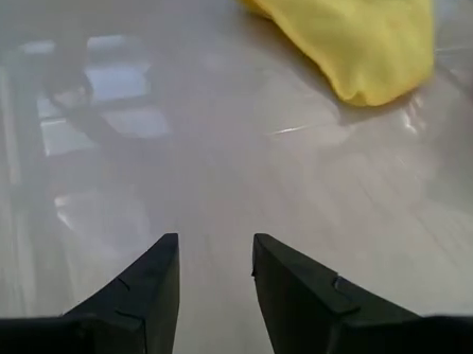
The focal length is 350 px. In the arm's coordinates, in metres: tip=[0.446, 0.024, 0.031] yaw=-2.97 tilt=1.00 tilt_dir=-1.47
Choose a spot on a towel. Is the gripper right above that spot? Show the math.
Towel: pixel (364, 35)
Spot straight below the gripper: (203, 287)
Offset right in the image: about 0.105 m
Offset up in the image: about 0.158 m
Image right, in the arm's axes = (cos(yaw), sin(yaw)) = (cos(-2.97), sin(-2.97)) = (-0.985, -0.171)
Image up, in the arm's axes = (-sin(yaw), cos(yaw)) = (0.171, -0.985)
Move = offset right * image right + offset up * image up = 0.105 * (-0.985, -0.171) + 0.158 * (0.171, -0.985) = (-0.076, -0.174) m
Goal = tip + move = (0.446, 0.024) + (-0.076, -0.174) = (0.370, -0.150) m
Length of the move = sqrt((-0.076)^2 + (-0.174)^2) = 0.190 m
Lined up (within 0.02 m)? 0.190 >= 0.02, so no
